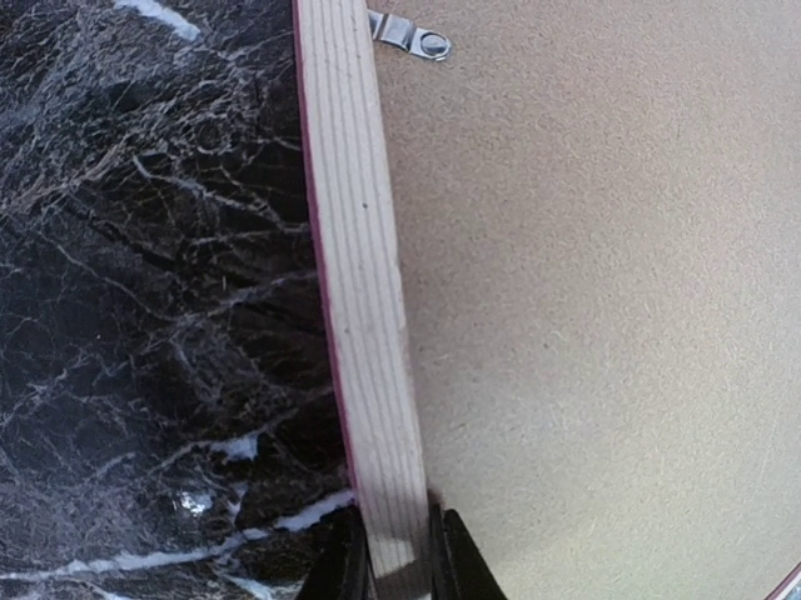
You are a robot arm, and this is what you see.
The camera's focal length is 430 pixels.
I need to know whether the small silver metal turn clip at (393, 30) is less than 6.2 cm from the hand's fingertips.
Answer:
no
